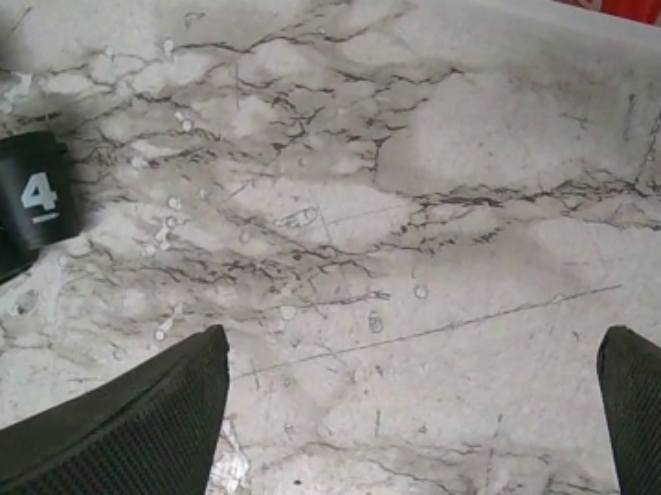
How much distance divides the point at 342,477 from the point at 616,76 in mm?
188

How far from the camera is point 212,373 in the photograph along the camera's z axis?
5.62 inches

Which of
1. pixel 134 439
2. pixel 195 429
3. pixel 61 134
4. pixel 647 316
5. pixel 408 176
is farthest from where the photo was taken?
pixel 61 134

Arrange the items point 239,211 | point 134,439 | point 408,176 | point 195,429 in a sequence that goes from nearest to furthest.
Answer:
point 134,439
point 195,429
point 408,176
point 239,211

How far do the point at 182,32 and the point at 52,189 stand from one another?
82mm

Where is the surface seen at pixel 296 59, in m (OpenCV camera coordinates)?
(-0.013, -0.075, 0.292)

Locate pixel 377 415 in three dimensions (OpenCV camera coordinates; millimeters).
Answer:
(19, 66, 284)

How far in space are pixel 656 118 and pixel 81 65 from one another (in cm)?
23.4

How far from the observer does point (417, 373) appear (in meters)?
0.279

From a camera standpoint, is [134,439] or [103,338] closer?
[134,439]

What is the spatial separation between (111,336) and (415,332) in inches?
5.13

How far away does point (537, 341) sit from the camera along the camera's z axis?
0.266 metres

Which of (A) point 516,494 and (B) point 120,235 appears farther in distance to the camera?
(B) point 120,235

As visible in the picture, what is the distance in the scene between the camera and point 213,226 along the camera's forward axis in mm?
303

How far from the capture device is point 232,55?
30.0 centimetres

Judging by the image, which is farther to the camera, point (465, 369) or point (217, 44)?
point (217, 44)

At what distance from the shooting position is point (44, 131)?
301 millimetres

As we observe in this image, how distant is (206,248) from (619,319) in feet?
0.545

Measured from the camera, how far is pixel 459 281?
27.4 centimetres

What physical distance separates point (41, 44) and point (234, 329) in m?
0.147

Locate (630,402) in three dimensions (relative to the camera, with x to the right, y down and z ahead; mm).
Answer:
(52, 27, 120)

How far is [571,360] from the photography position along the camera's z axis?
0.262 metres

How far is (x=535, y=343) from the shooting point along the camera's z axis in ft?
0.873
